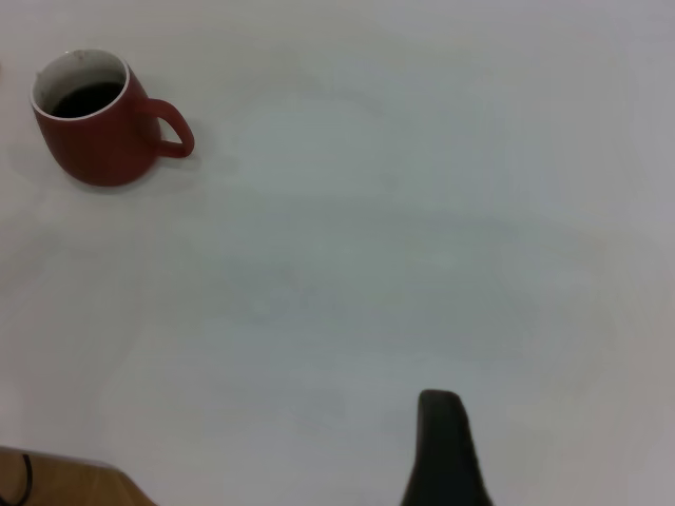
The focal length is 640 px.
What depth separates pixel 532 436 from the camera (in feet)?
1.55

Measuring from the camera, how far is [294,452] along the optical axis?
1.543 ft

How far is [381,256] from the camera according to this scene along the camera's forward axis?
0.55m

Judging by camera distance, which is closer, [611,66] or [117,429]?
[117,429]

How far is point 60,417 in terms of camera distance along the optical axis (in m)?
0.49

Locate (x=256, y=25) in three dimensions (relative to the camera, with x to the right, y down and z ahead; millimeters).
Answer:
(-80, -250, 694)

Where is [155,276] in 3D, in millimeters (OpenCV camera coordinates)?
(-149, 15, 544)

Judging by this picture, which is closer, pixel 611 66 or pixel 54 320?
pixel 54 320

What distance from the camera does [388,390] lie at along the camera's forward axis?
0.49 meters

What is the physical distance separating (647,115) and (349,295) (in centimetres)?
35.0

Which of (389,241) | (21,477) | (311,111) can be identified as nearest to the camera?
(21,477)

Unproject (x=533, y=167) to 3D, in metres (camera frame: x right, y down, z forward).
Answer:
(0.187, -0.085, 0.598)

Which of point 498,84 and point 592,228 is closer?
point 592,228

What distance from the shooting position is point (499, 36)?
0.68m

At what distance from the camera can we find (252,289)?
0.54 metres

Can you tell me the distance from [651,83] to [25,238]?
0.61 m

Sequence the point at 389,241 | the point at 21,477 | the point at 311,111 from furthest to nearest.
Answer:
1. the point at 311,111
2. the point at 389,241
3. the point at 21,477

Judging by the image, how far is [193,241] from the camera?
56.1 cm

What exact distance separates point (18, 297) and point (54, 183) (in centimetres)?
11.6

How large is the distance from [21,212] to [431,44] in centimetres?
43.5

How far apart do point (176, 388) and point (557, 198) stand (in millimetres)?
367

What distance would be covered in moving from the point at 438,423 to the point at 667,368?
45.7cm

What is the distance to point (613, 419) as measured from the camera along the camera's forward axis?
0.48 metres
